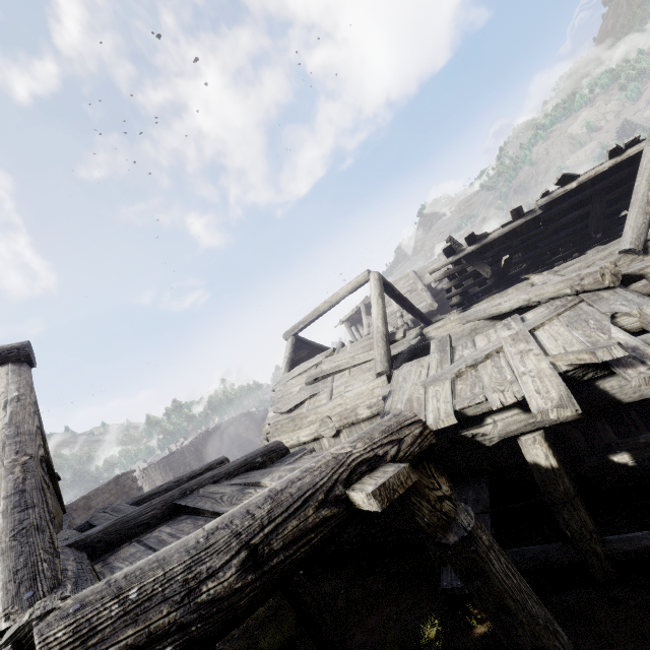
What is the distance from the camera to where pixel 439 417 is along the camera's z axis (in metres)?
5.23

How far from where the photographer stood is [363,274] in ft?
40.7

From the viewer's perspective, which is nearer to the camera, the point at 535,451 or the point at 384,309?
the point at 535,451

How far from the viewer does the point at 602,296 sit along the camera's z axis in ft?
18.5

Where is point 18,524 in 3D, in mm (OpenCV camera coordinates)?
(-1733, 1129, 1839)

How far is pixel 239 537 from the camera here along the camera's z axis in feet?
5.20

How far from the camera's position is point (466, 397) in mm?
5273

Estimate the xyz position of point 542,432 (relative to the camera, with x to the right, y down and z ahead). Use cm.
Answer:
(334, 164, 498)

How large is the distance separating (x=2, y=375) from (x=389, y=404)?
618cm

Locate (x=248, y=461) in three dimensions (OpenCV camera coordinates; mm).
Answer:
(-930, 1657, 3943)

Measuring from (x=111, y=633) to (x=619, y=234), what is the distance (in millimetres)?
17127

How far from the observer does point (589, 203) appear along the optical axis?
10.9 metres

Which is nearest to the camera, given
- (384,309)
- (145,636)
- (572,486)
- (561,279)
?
(145,636)

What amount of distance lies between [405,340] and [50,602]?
13.9 m

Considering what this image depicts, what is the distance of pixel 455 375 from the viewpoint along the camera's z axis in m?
6.02

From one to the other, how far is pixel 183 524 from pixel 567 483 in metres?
5.33

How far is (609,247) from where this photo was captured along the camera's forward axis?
9.89 m

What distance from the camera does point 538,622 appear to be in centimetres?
241

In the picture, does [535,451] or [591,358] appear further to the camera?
[535,451]

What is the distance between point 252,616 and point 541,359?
28.9 feet

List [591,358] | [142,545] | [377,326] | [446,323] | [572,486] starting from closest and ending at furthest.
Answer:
[142,545]
[591,358]
[572,486]
[377,326]
[446,323]

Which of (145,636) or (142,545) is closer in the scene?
(145,636)

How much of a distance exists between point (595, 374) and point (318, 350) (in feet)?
39.2
